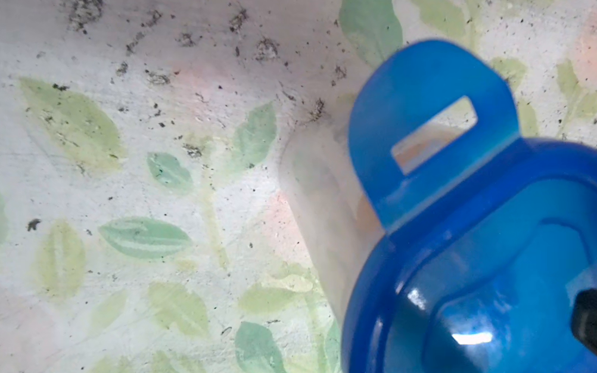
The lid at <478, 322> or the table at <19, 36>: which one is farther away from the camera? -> The table.
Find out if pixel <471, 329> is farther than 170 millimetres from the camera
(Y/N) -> N.
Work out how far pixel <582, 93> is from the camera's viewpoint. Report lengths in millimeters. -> ~238 millimetres.
